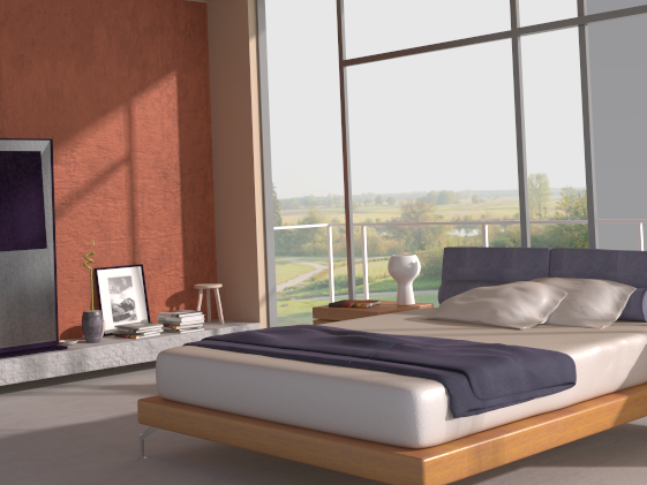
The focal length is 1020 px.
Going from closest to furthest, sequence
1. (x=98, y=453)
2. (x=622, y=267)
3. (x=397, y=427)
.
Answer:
1. (x=397, y=427)
2. (x=98, y=453)
3. (x=622, y=267)

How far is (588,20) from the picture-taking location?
21.3 feet

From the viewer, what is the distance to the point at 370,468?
4204mm

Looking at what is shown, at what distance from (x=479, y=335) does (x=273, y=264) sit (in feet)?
12.3

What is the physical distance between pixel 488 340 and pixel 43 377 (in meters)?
3.64

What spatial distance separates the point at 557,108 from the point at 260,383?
22712mm

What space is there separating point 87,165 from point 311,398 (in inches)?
176

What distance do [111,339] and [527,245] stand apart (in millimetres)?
3365

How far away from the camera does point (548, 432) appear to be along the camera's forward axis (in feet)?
15.0

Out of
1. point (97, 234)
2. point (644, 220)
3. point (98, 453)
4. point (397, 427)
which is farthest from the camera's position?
point (97, 234)

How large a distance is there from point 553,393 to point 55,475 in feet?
8.04

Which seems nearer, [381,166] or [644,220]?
[644,220]

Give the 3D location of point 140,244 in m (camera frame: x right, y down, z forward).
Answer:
(-1.56, 0.02, 8.70)

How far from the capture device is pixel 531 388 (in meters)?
4.54

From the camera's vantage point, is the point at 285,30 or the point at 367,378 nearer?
the point at 367,378

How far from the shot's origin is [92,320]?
7921 millimetres

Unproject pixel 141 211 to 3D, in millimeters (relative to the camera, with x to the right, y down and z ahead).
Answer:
(-1554, -266, 8694)

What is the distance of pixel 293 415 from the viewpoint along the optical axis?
459cm

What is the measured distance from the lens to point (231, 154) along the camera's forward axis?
9.02 meters

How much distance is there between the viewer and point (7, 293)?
7.37m

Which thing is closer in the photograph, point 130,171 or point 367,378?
point 367,378

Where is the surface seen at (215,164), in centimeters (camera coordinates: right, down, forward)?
(-98, -71, 920)

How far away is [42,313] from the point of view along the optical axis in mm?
7551
